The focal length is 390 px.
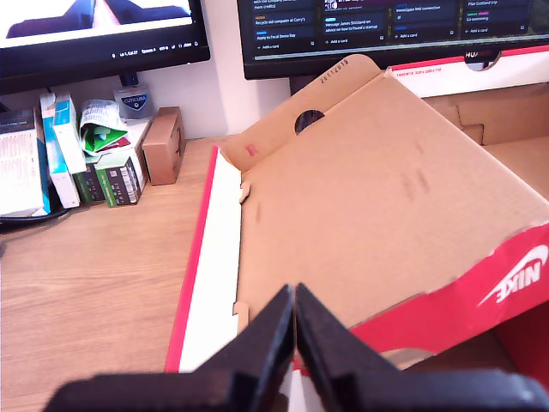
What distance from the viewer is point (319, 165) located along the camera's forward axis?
1.178ft

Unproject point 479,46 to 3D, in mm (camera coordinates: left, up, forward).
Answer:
(-226, 195, 453)

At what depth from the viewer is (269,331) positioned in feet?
0.317

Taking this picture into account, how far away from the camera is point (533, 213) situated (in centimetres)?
18.5

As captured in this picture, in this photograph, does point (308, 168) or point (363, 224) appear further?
point (308, 168)

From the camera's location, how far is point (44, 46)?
420 millimetres

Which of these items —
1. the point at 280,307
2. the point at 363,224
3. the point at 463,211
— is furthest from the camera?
the point at 363,224

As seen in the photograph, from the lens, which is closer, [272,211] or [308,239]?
[308,239]

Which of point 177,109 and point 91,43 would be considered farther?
point 177,109

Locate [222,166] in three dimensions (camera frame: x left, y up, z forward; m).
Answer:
(0.068, 0.052, 0.429)

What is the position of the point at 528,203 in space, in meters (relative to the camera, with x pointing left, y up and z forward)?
(-0.119, 0.005, 0.190)

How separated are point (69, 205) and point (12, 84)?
144 millimetres

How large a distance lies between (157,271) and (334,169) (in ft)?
0.586

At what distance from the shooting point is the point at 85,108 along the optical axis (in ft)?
1.507

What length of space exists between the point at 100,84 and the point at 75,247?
0.910 feet

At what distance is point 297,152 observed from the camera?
1.361ft

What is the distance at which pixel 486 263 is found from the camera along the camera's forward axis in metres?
0.179

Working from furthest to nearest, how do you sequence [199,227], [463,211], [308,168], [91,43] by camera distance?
[91,43], [308,168], [199,227], [463,211]

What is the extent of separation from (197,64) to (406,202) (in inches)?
16.68

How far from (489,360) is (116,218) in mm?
367

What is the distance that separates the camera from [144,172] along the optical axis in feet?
1.562

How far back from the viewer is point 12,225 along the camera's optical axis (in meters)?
0.412

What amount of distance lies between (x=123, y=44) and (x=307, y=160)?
0.872 ft
